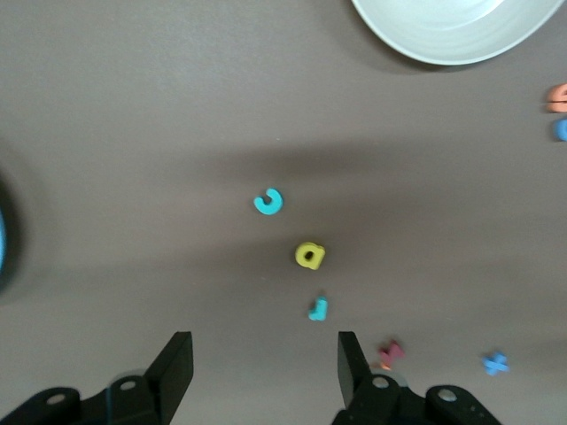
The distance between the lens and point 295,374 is 39.6cm.
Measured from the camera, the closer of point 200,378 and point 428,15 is point 428,15.
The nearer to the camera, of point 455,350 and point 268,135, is point 268,135.
